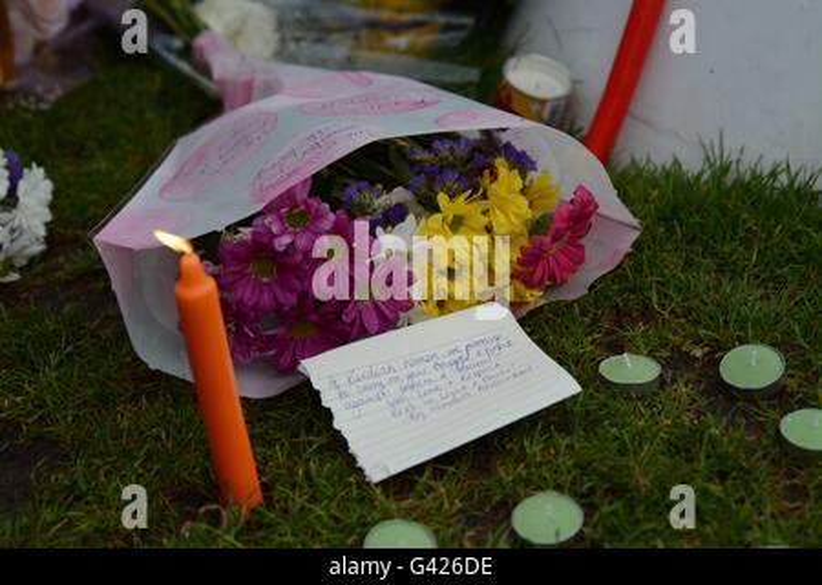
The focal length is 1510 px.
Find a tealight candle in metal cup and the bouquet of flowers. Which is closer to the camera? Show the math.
Tealight candle in metal cup: at (547, 520), depth ≈ 82.6 cm
Bouquet of flowers: at (353, 214), depth ≈ 94.6 cm
Depths: 82.6 < 94.6
Answer: tealight candle in metal cup
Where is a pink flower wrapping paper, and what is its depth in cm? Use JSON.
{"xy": [291, 154], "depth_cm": 93.0}
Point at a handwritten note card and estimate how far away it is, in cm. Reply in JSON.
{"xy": [433, 388], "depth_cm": 90.2}
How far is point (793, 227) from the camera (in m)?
1.04
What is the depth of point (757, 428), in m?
0.90
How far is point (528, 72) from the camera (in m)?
1.22
